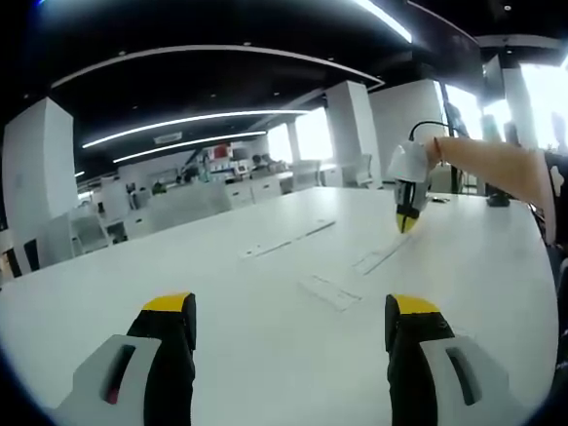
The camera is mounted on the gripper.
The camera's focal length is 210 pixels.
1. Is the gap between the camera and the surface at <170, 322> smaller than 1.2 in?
No
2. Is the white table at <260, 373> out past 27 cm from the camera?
No
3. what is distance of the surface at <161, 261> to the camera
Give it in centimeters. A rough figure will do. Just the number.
49
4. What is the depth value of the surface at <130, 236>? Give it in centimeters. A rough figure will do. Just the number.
176
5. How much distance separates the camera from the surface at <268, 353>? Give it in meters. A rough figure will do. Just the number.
0.19
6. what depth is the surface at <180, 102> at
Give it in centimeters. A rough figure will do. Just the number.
324
